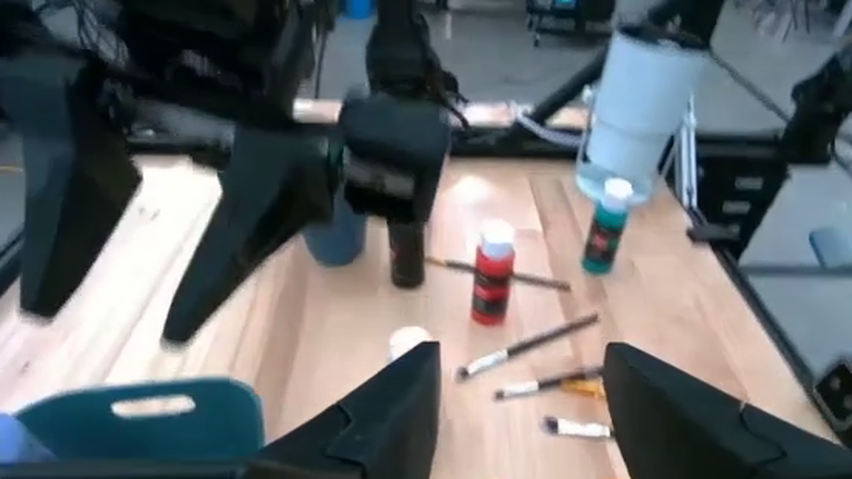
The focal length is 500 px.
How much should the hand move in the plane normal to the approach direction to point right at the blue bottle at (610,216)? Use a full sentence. Aligning the claw with the blue bottle at (610,216) in the end effector's frame takes 4.6 in right and 2.0 in down.
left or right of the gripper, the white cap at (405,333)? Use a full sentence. In this image, the white cap at (405,333) sits on the gripper's left.
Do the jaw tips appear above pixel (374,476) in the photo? Yes.
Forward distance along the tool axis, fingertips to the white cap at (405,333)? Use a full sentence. The approach-axis offset between the TCP and the white cap at (405,333) is 7.8 in.
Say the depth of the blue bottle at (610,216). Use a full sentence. The blue bottle at (610,216) lies at roughly 19.2 in from the camera.
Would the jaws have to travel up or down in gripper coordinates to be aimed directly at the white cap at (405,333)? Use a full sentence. In the gripper's frame, pointing straight at the white cap at (405,333) requires the gripper to move down.
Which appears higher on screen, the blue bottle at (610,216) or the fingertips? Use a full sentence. The blue bottle at (610,216) is higher in the camera image.
